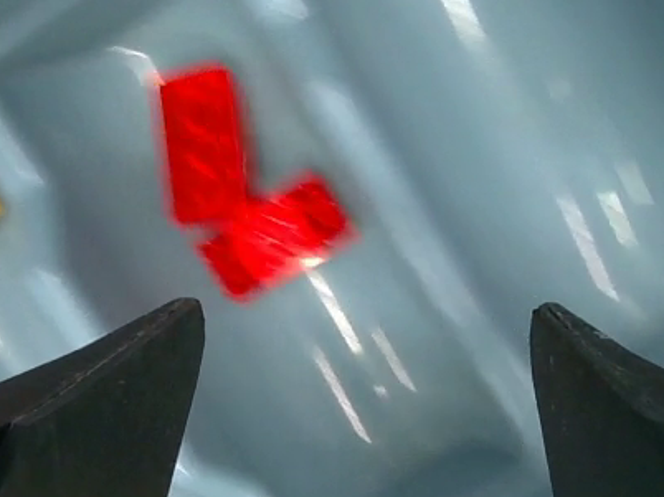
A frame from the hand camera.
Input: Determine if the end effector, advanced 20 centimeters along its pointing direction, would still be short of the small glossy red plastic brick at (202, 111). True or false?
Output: false
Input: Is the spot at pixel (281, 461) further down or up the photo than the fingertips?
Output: down
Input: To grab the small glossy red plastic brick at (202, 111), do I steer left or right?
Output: left
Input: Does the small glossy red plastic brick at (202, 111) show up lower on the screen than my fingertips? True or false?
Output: false
